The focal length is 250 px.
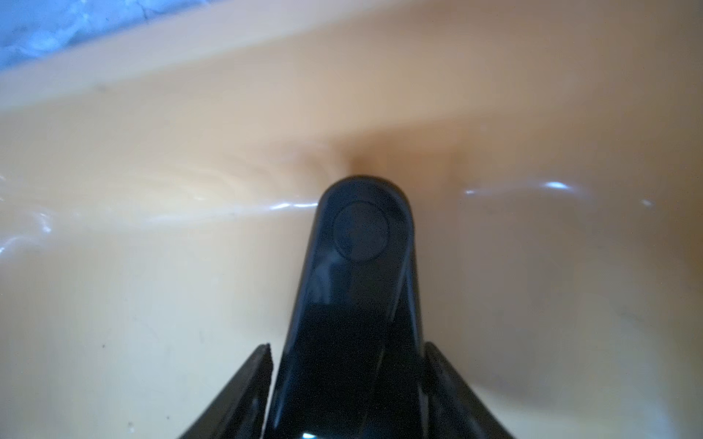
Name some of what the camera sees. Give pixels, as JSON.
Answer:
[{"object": "black pruning pliers", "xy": [361, 228]}]

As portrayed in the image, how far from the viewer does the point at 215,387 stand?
0.119 m

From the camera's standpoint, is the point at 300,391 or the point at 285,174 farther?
the point at 285,174

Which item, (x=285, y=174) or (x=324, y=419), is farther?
(x=285, y=174)

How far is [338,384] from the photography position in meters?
0.075

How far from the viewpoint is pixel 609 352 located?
84 millimetres

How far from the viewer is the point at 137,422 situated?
130 mm

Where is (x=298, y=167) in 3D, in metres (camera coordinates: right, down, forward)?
(-0.021, -0.021, 0.109)

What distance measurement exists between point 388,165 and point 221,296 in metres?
0.096

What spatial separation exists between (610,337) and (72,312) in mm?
254

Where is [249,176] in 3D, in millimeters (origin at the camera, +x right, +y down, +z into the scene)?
(-45, -18, 114)

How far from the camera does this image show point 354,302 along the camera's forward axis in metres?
0.078

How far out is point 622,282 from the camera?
8.3 cm

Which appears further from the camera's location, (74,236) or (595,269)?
(74,236)

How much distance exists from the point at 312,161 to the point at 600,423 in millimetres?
138

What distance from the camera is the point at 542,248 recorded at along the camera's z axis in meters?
0.088

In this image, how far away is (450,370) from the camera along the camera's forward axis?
3.07 inches
